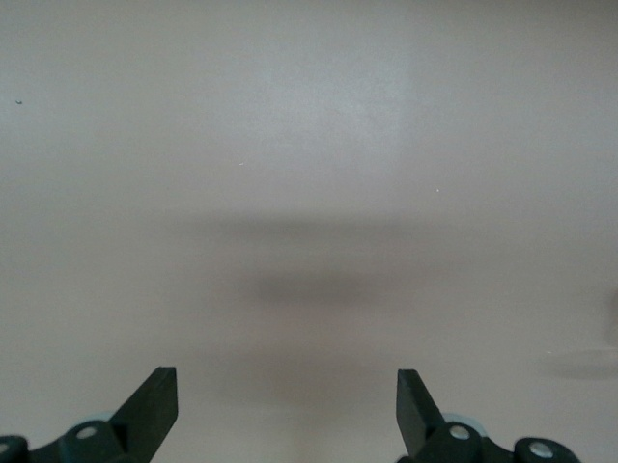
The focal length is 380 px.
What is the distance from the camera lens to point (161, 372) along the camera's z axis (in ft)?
0.47

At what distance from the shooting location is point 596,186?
1.683ft

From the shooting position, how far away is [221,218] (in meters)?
0.54

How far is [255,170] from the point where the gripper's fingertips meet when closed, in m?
0.39

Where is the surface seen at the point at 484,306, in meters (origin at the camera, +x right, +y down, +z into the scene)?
(0.257, 0.105, 0.555)

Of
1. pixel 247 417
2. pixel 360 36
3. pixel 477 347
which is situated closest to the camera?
pixel 360 36

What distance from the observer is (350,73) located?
1.607 feet

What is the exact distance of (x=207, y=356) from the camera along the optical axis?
0.58 metres

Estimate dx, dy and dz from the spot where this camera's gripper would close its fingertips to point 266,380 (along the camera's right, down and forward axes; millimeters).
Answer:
(-61, 167, 427)

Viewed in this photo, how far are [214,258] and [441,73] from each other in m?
0.40

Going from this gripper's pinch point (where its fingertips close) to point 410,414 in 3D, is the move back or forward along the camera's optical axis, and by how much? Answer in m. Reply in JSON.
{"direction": "back", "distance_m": 0.035}

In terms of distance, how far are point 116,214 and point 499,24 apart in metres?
0.58

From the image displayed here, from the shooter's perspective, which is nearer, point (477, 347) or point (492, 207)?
point (492, 207)

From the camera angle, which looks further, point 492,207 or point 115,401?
point 115,401

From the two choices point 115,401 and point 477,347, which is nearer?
point 477,347

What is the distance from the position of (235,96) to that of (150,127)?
4.95 inches

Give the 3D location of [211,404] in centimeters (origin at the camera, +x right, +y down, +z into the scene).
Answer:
(-16.2, 27.4, 60.3)

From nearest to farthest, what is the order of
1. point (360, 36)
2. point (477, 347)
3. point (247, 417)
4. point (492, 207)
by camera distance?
point (360, 36) → point (492, 207) → point (477, 347) → point (247, 417)

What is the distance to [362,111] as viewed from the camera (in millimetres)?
499

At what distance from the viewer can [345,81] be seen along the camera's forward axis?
1.615 ft

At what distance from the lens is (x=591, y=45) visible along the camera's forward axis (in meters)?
0.47

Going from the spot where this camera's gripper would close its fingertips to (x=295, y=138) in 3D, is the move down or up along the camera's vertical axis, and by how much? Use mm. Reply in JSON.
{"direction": "up", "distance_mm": 195}

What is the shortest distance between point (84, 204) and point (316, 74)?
37.6cm

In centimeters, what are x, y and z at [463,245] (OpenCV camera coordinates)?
(21.7, 1.4, 53.6)

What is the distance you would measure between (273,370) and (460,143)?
0.43 meters

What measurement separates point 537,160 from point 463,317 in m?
0.25

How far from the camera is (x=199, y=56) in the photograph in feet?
1.61
